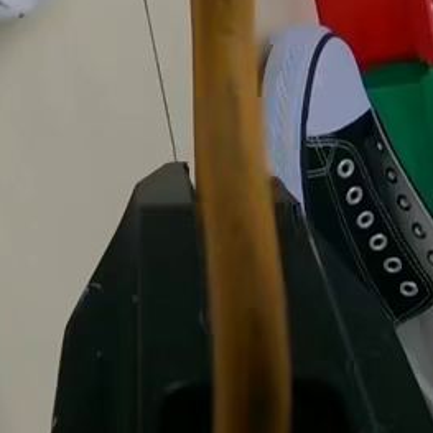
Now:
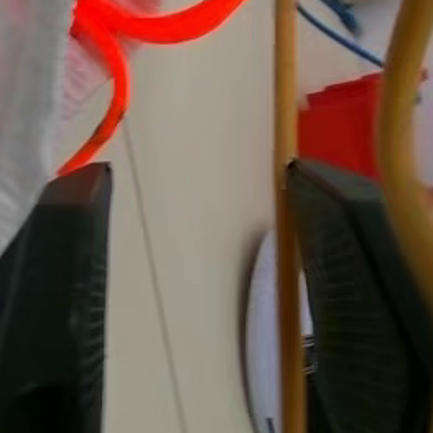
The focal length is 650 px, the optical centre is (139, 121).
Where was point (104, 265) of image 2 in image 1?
on the gripper
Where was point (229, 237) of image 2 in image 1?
hidden
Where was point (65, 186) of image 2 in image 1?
on the gripper
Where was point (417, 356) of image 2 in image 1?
on the gripper
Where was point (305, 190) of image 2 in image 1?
on the gripper
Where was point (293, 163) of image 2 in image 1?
on the gripper
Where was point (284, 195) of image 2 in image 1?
on the gripper
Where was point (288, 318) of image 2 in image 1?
on the gripper
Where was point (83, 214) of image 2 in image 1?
on the gripper
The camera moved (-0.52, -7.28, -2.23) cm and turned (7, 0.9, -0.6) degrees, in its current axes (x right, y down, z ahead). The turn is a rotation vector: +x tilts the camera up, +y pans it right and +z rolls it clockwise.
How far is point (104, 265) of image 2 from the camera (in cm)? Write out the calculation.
Same point in image 1: it moves with the camera, so can't triangulate
Depth by eye: about 7.7 cm
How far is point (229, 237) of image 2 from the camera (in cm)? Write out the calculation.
Same point in image 1: hidden, so can't triangulate
Depth by eye: about 39.5 cm
